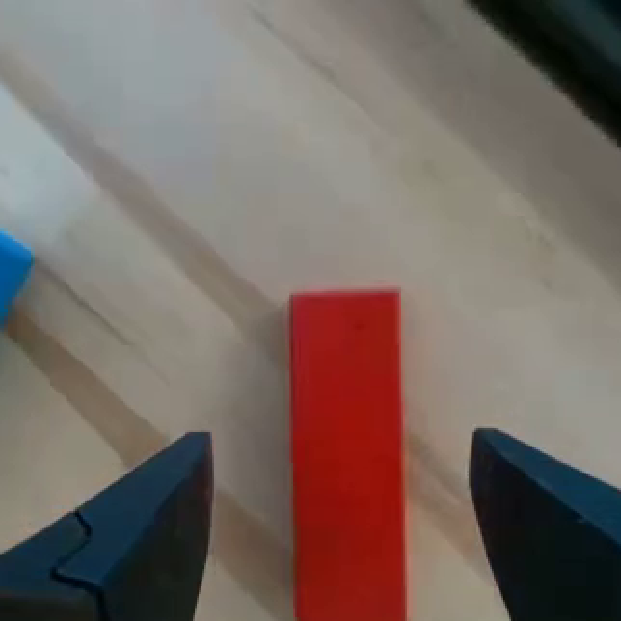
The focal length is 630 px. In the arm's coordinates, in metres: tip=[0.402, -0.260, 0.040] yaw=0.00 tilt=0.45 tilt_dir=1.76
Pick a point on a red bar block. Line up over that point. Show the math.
Red bar block: pixel (348, 463)
Going straight down, the gripper lands at: (347, 443)
Gap right in the image ~ 0.000 m
Gap up in the image ~ -0.004 m
Image right, in the arm's axes = (cos(yaw), sin(yaw)) = (cos(0.00), sin(0.00)) = (1.000, 0.000)
Image up, in the arm's axes = (-sin(yaw), cos(yaw)) = (0.000, 1.000)
Move = gap right * image right + gap up * image up = 0.000 * (1.000, 0.000) + (-0.004) * (0.000, 1.000) = (0.000, -0.004) m
New position = tip + move = (0.402, -0.260) + (0.000, -0.004) = (0.402, -0.264) m
Distance to move = sqrt(0.000**2 + (-0.004)**2) = 0.004 m
Lined up before the move (within 0.02 m)? 0.004 < 0.02, so yes
